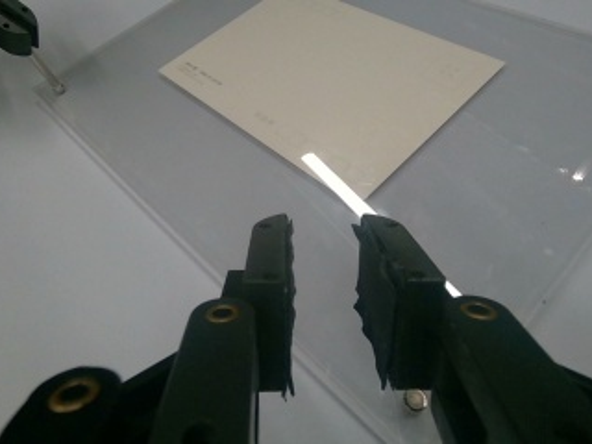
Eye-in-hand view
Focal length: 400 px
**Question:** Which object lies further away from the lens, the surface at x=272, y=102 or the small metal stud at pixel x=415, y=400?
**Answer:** the surface at x=272, y=102

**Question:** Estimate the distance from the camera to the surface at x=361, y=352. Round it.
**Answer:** approximately 16 centimetres

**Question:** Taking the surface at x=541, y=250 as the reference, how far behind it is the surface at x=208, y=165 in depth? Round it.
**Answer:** approximately 5 centimetres

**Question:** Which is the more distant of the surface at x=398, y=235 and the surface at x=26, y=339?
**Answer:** the surface at x=26, y=339

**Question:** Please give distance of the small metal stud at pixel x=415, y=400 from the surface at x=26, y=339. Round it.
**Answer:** approximately 18 centimetres

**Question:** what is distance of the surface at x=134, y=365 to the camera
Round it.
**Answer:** approximately 17 centimetres

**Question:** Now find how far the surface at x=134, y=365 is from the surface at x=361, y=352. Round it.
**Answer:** approximately 10 centimetres

